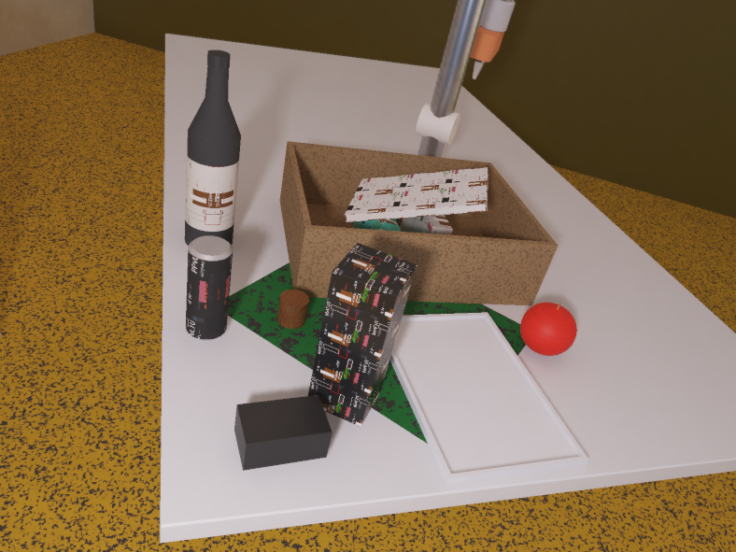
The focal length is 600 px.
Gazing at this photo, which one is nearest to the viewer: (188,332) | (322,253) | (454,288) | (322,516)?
(322,516)

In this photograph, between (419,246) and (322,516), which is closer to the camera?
(322,516)

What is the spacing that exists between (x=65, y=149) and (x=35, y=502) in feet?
5.88

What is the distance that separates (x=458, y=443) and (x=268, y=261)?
1.403 feet

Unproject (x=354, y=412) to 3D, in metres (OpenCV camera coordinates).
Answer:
(-0.016, 0.161, 0.712)

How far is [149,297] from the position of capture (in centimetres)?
193.5

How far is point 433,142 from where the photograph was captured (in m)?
1.27

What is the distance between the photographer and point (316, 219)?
1.10 metres

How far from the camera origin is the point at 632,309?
1.07 m

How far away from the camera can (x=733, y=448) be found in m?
0.82

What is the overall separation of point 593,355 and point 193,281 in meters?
0.60

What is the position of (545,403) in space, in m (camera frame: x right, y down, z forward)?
(0.237, 0.169, 0.805)

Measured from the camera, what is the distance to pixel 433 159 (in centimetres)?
114.4

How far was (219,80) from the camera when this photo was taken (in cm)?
82.8

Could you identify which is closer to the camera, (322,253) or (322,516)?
(322,516)

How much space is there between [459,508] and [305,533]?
0.39 metres

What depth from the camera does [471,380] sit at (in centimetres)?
82.4

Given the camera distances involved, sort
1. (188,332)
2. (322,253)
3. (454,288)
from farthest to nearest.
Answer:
(454,288) > (322,253) > (188,332)

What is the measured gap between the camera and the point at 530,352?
2.976 ft

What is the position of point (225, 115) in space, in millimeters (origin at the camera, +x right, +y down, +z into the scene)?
(-202, -227, 854)

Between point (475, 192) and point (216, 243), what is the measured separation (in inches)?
17.11

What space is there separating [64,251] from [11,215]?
30.4 centimetres
